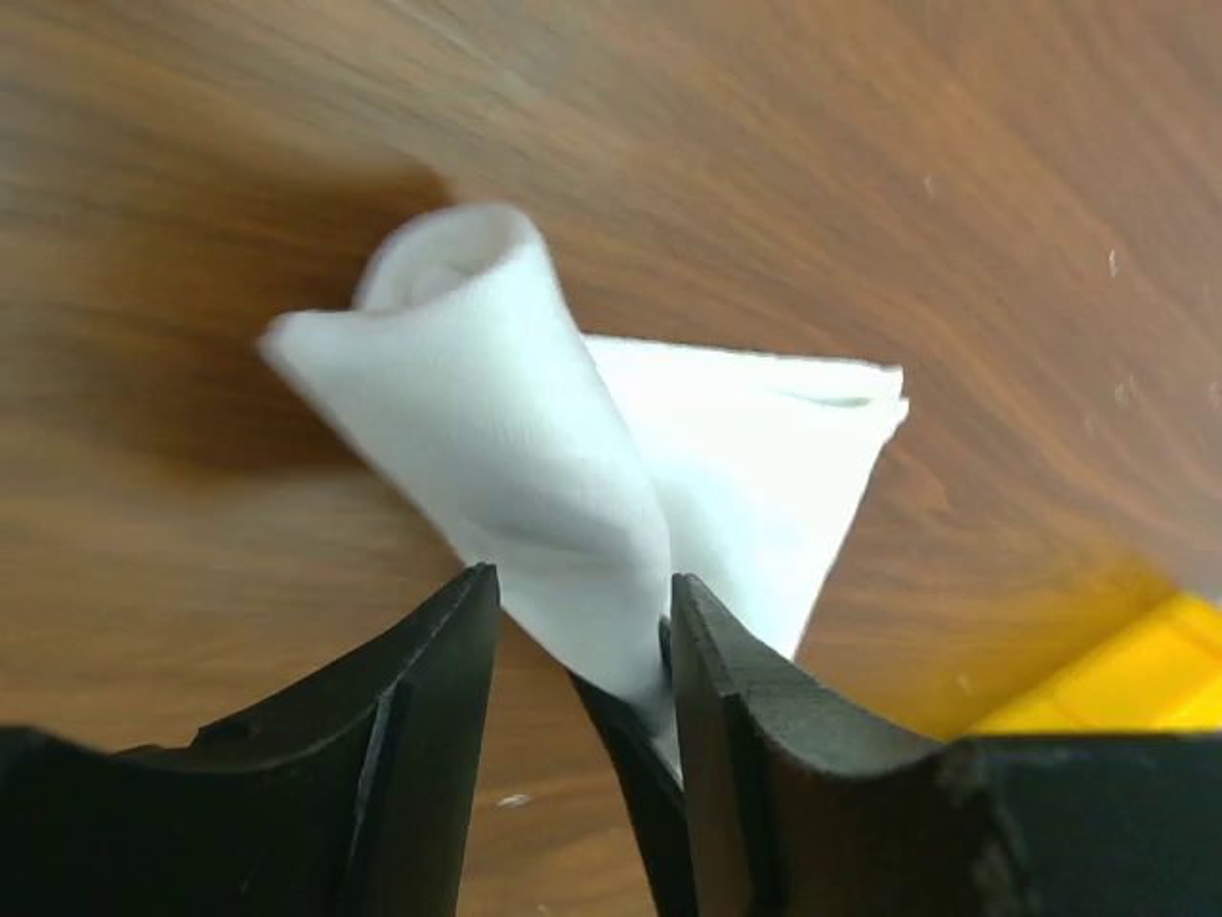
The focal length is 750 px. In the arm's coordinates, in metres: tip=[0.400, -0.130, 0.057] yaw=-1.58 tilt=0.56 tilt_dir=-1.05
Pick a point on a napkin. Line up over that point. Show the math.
Napkin: at (596, 467)
Going straight down, the gripper lands at: (563, 561)
Gap right in the image: about 0.007 m
Gap up in the image: about 0.022 m
Image right, in the arm's axes = (cos(yaw), sin(yaw)) = (cos(-1.58), sin(-1.58)) = (-0.009, -1.000)
Image up, in the arm's axes = (-sin(yaw), cos(yaw)) = (1.000, -0.009)
Move = gap right * image right + gap up * image up = 0.007 * (-0.009, -1.000) + 0.022 * (1.000, -0.009) = (0.022, -0.007) m
New position = tip + move = (0.400, -0.130) + (0.022, -0.007) = (0.422, -0.137) m
Distance to move = sqrt(0.022^2 + (-0.007)^2) = 0.023 m
Lined up before the move (within 0.02 m)? 0.023 >= 0.02, so no
